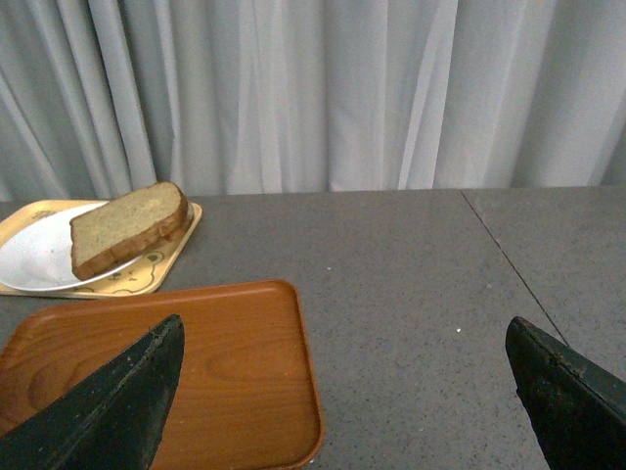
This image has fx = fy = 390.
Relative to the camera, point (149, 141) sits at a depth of 653 millimetres.
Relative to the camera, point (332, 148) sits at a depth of 649 millimetres.
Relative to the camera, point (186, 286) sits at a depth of 488 millimetres.
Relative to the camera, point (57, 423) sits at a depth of 63 millimetres.
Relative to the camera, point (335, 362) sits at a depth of 385 millimetres.
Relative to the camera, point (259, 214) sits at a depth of 635 millimetres.
